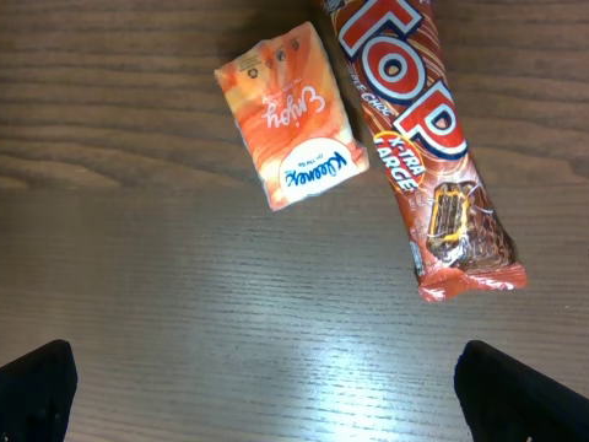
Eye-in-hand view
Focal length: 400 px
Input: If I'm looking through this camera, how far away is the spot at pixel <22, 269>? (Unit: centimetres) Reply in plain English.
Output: The spot at pixel <22, 269> appears at a camera distance of 23.9 centimetres.
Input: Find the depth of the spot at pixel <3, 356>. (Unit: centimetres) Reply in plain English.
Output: From the viewpoint of this photo, the spot at pixel <3, 356> is 25.3 centimetres away.
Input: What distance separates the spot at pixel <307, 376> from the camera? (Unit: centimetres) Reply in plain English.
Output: In camera coordinates, the spot at pixel <307, 376> has a depth of 24.1 centimetres.
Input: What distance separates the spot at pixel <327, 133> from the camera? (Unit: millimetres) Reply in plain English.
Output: The depth of the spot at pixel <327, 133> is 181 millimetres.
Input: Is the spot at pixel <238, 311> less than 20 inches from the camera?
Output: yes
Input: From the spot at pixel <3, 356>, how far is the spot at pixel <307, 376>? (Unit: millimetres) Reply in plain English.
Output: The actual distance between the spot at pixel <3, 356> and the spot at pixel <307, 376> is close to 205 millimetres.
